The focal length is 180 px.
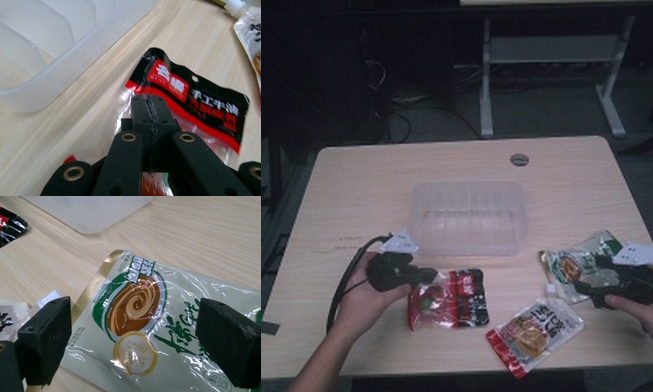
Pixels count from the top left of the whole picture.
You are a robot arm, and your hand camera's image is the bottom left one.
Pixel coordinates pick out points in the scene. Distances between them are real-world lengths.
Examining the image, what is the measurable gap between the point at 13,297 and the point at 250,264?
23.3cm

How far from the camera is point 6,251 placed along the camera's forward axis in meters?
0.194

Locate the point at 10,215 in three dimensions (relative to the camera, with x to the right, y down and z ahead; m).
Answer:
(-0.158, -0.104, 0.219)

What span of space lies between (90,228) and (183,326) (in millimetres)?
146

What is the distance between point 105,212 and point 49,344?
0.560 feet

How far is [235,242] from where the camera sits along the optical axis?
0.688 ft

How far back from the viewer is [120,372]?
117 mm

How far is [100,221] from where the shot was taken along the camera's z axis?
199 millimetres

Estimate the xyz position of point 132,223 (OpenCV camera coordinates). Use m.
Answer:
(0.002, -0.091, 0.230)

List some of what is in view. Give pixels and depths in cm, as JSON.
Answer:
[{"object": "green sauce pouch", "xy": [139, 314], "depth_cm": 13.7}]

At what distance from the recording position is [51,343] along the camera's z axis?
68mm

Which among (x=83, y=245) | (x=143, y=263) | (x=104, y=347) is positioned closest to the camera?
(x=104, y=347)

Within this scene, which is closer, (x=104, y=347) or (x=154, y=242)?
(x=104, y=347)

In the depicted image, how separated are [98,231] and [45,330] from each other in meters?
0.168

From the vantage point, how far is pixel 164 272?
0.503 ft

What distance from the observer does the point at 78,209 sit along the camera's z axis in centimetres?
17.9

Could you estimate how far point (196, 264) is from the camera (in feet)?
0.611

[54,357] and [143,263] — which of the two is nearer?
[54,357]
